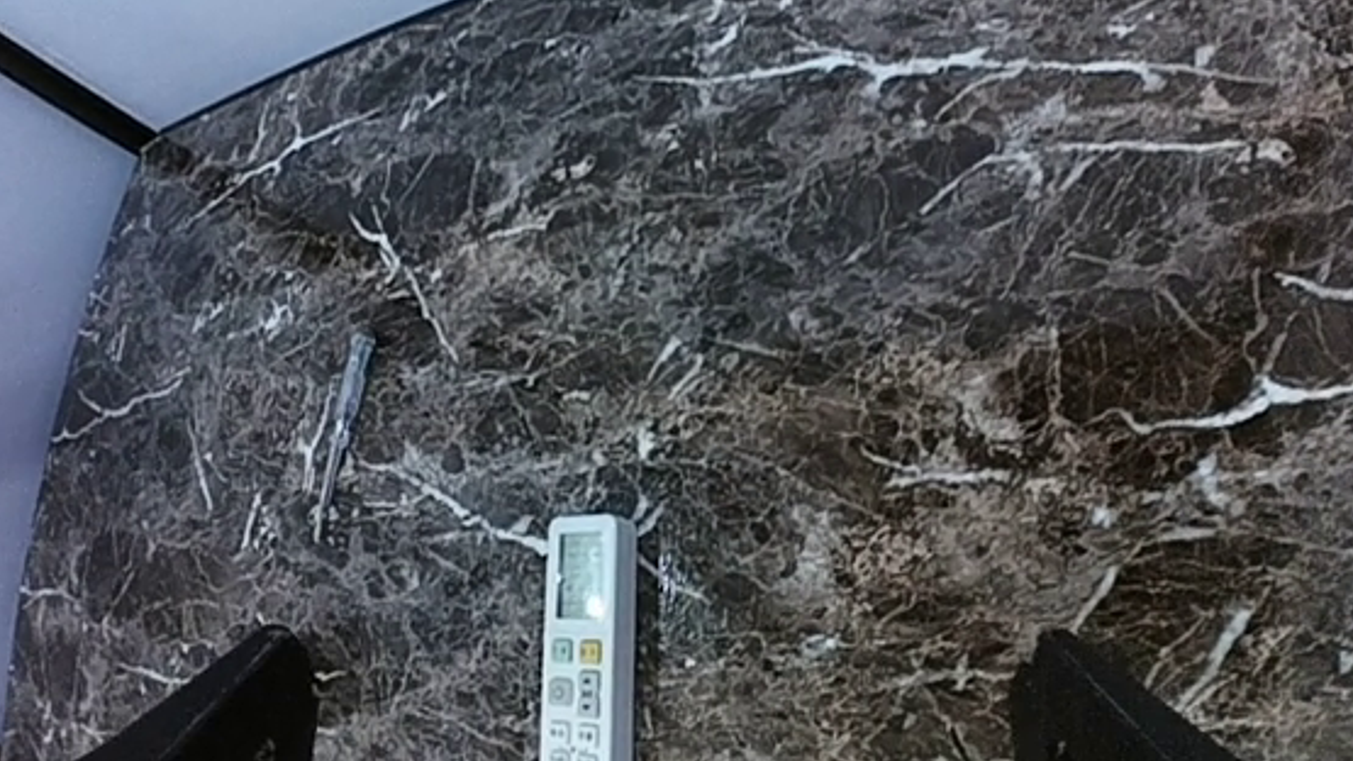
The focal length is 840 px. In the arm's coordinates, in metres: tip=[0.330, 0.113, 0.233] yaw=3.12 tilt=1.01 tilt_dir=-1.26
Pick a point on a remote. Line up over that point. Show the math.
Remote: at (593, 550)
Where the gripper would land: (951, 660)
Error right in the image: about -0.144 m
Error up in the image: about 0.054 m
Image right, in the arm's axes = (cos(yaw), sin(yaw)) = (cos(3.12), sin(3.12)) = (-1.000, 0.022)
Image up, in the arm's axes = (-sin(yaw), cos(yaw)) = (-0.022, -1.000)
Move = error right * image right + error up * image up = -0.144 * (-1.000, 0.022) + 0.054 * (-0.022, -1.000) = (0.143, -0.057) m
New position = tip + move = (0.330, 0.113) + (0.143, -0.057) = (0.473, 0.056) m
Distance to move = sqrt(0.143^2 + (-0.057)^2) = 0.154 m
Lined up to begin with (within 0.02 m)? 0.154 >= 0.02, so no
